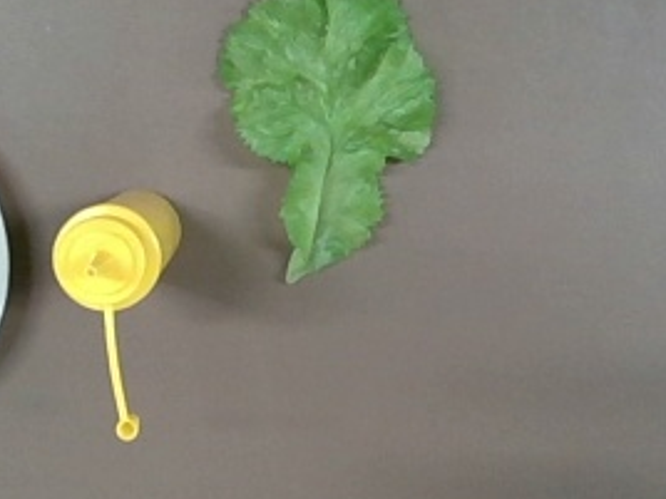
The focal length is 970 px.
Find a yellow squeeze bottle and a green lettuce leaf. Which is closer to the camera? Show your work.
Yellow squeeze bottle: at (115, 249), depth: about 40.9 cm
Green lettuce leaf: at (329, 80), depth: about 53.8 cm
Depths: 40.9 < 53.8
Closer: yellow squeeze bottle
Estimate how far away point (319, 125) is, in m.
0.537
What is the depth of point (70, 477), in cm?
57.6
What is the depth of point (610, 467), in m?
0.582
